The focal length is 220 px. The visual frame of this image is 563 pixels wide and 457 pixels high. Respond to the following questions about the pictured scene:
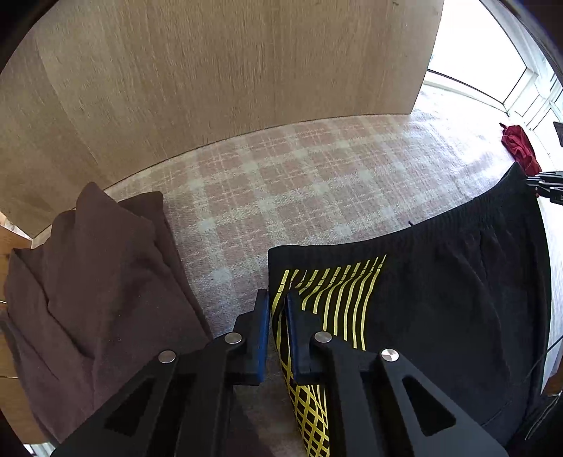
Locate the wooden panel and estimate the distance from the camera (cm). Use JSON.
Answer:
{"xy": [210, 70], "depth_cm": 11.0}

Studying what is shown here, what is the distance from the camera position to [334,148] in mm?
165

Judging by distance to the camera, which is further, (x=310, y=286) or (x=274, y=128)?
(x=274, y=128)

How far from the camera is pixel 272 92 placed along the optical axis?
0.484 ft

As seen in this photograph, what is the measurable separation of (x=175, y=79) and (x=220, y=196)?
92mm

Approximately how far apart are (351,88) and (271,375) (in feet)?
0.803

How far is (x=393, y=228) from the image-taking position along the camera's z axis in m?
0.144

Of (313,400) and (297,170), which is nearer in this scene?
(313,400)

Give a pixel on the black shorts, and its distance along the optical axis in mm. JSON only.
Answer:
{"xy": [457, 281], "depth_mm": 124}

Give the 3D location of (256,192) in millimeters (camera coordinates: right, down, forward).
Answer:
(-14, -32, 151)

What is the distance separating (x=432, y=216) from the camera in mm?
149

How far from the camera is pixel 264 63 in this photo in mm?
122

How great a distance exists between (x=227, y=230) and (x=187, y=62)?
0.120 meters

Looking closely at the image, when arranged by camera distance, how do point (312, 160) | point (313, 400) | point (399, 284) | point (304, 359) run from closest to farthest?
point (304, 359) → point (313, 400) → point (399, 284) → point (312, 160)

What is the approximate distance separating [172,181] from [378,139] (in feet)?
0.606

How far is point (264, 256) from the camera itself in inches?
5.40

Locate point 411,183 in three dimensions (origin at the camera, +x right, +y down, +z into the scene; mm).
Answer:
(117, -47, 158)

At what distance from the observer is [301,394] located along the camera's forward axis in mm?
99

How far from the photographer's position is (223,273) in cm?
13.3
